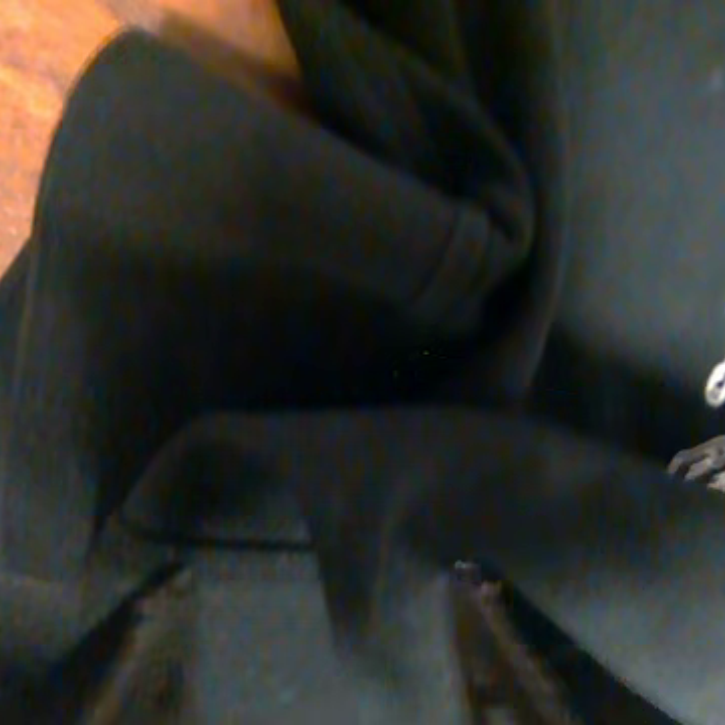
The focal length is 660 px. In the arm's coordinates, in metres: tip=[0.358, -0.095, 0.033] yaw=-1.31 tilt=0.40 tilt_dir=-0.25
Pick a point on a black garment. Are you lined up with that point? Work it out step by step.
Black garment: pixel (276, 264)
Where the gripper would land: (287, 523)
Gap right in the picture ≈ 0.000 m
Gap up in the picture ≈ 0.050 m
Picture right, in the arm's axes = (cos(yaw), sin(yaw)) = (cos(-1.31), sin(-1.31)) = (0.258, -0.966)
Picture up, in the arm's axes = (-sin(yaw), cos(yaw)) = (0.966, 0.258)
Move = gap right × picture right + gap up × picture up = 0.000 × (0.258, -0.966) + 0.050 × (0.966, 0.258) = (0.048, 0.013) m
Target = tip + move = (0.358, -0.095) + (0.048, 0.013) = (0.406, -0.082) m
Length of the move = √(0.048² + 0.013²) = 0.050 m
Lined up (within 0.02 m)? 0.050 ≥ 0.02, so no
